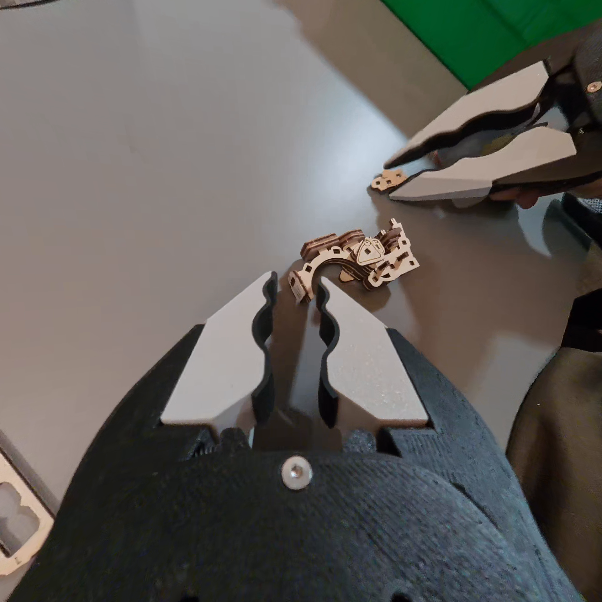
Query: What is the distance between the camera and the point at (x=307, y=367)? No need to be exact.
Result: roughly 15 cm
Query: Guess how far the wooden model assembly at pixel (x=355, y=260) is from the lens. No need to be exact.
Result: roughly 15 cm
Query: Of the point at (x=394, y=416) and the point at (x=63, y=37), which lies nearer to the camera?
Result: the point at (x=394, y=416)
Query: Please compute the straight-line distance between the point at (x=172, y=97) and the point at (x=176, y=9). No need to be exact.
Result: roughly 8 cm
